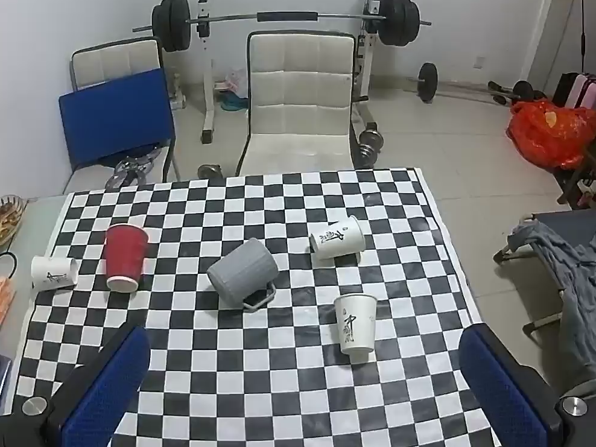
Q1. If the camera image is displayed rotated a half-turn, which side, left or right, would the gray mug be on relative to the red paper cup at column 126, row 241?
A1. left

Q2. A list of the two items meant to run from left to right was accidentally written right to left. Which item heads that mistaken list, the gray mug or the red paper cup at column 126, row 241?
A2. the gray mug

